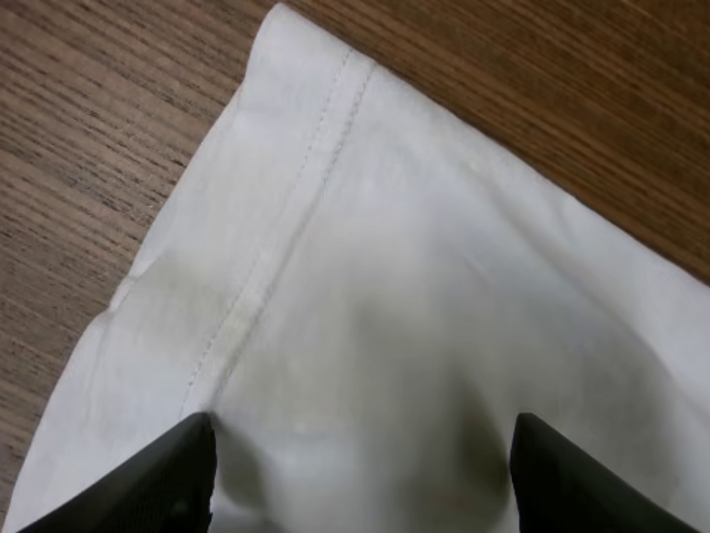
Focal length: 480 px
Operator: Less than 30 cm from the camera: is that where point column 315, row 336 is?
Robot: yep
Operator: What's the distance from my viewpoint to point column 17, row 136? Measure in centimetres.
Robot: roughly 10.9 cm
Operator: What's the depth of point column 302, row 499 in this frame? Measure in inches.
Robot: roughly 4.3 in
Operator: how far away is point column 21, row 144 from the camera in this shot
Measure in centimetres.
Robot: roughly 10.9 cm
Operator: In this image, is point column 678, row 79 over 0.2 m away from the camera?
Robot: nope
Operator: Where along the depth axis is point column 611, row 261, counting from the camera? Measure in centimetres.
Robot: roughly 11.4 cm
